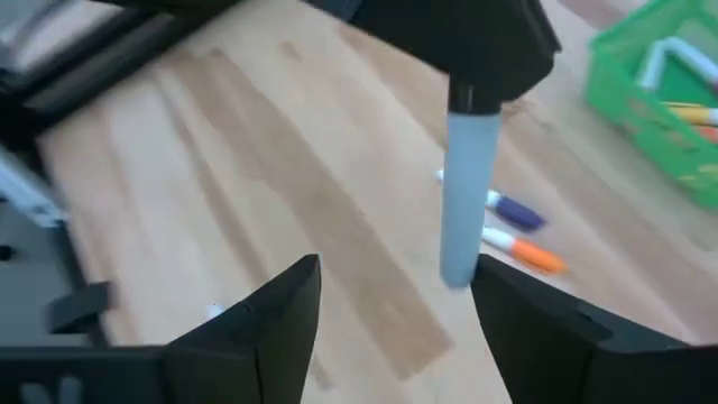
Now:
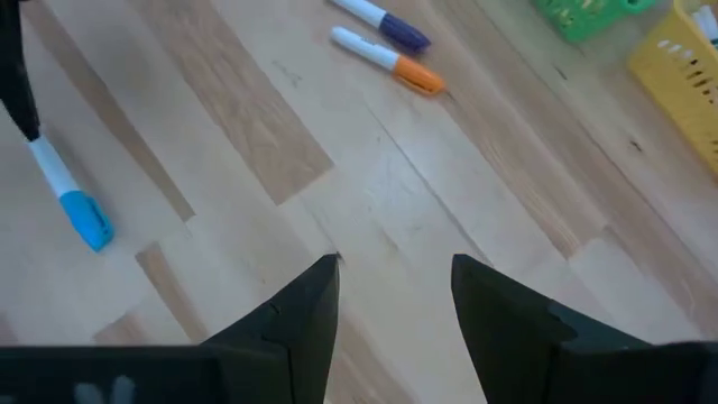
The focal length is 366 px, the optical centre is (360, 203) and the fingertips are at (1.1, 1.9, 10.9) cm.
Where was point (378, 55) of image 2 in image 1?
[494, 238]
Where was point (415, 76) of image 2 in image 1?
[534, 258]
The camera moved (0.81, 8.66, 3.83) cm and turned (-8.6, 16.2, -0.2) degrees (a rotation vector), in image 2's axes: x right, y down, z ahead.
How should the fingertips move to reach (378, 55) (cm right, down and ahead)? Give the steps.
Same point in image 1: (494, 238)
Lens distortion: small
With the camera's turn undone = (494, 238) rotated by (8.6, -16.2, 0.2) degrees = (385, 182)
Disparity in y = 182 - 55 = 127 px
Pixels from centre = 182 - 203 = -21 px
Depth = (focal length * move down - pixels from centre * move ahead) / disparity = (366 * 8.66 - (-21) * 3.83) / 127 = (3169.56 - (-80.43)) / 127 = 3249.99 / 127 = 25.6 cm
Right of the camera = (x - centre x) * depth / focal length = (378 - 360) * 25.6 / 366 = 1.3 cm
Down from the camera = (y - centre y) * depth / focal length = (55 - 203) * 25.6 / 366 = -10.4 cm
Offset = (right, down, depth) - fingertips = (1.3, -10.4, 25.6) - (1.1, 1.9, 10.9) = (0.2, -12.3, 14.7) cm
If I closed now, would that point be between the fingertips? no
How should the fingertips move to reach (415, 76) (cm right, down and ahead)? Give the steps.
Same point in image 1: (534, 258)
Lens distortion: small
With the camera's turn undone = (534, 258) rotated by (8.6, -16.2, 0.2) degrees = (418, 200)
Disparity in y = 200 - 76 = 124 px
Pixels from centre = 200 - 203 = -3 px
Depth = (focal length * move down - pixels from centre * move ahead) / disparity = (366 * 8.66 - (-3) * 3.83) / 124 = (3169.56 - (-11.49)) / 124 = 3181.05 / 124 = 25.7 cm
Right of the camera = (x - centre x) * depth / focal length = (415 - 360) * 25.7 / 366 = 3.9 cm
Down from the camera = (y - centre y) * depth / focal length = (76 - 203) * 25.7 / 366 = -8.9 cm
Offset = (right, down, depth) - fingertips = (3.9, -8.9, 25.7) - (1.1, 1.9, 10.9) = (2.8, -10.8, 14.8) cm
If I closed now, would that point be between the fingertips? no
